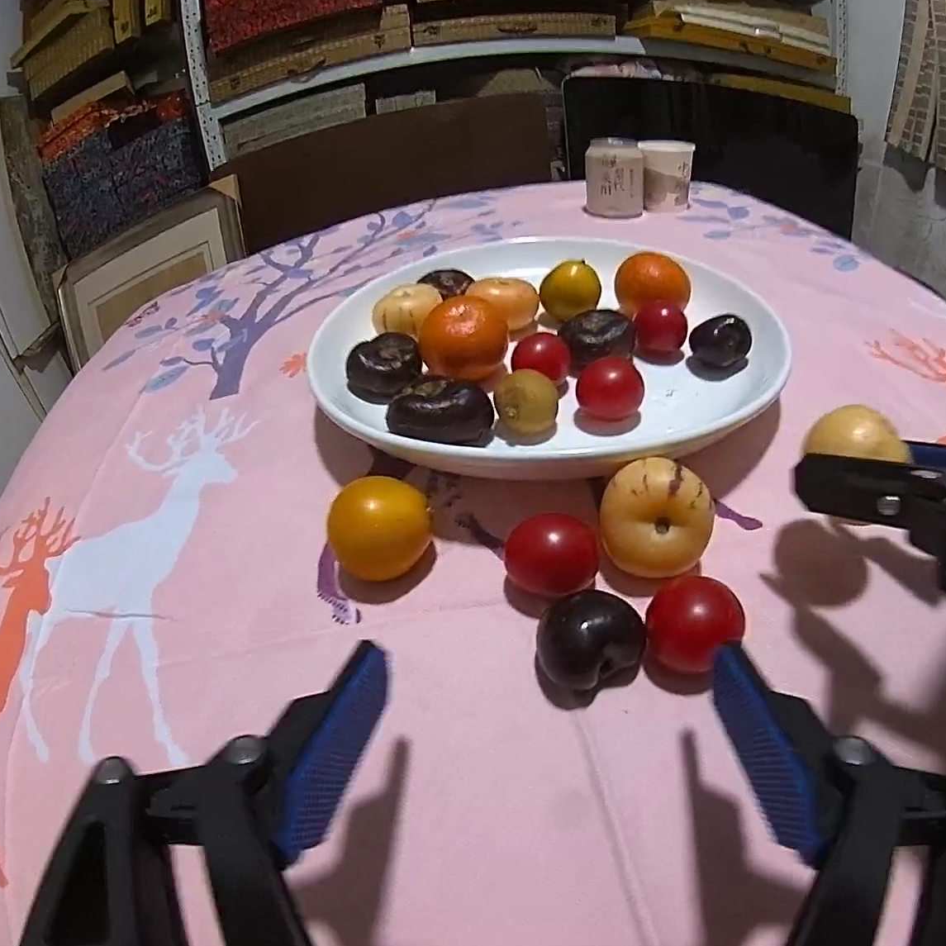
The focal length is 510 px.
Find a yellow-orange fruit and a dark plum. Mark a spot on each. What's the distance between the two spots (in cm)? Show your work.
Yellow-orange fruit: pixel (378, 528), depth ≈ 16.3 cm
Dark plum: pixel (593, 648), depth ≈ 13.7 cm
Difference in the image plane ≈ 7.6 cm
Depth difference = 16.3 − 13.7 = 2.6 cm
Total distance = √(difference in the image plane² + depth difference²) = √(7.6² + 2.6²) = 8.0 cm
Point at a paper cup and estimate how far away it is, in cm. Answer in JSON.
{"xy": [667, 174], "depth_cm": 46.5}
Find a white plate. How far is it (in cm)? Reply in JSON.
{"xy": [688, 408], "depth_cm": 23.0}
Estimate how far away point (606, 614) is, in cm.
14.2
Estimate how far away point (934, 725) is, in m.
0.126
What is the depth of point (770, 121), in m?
1.014
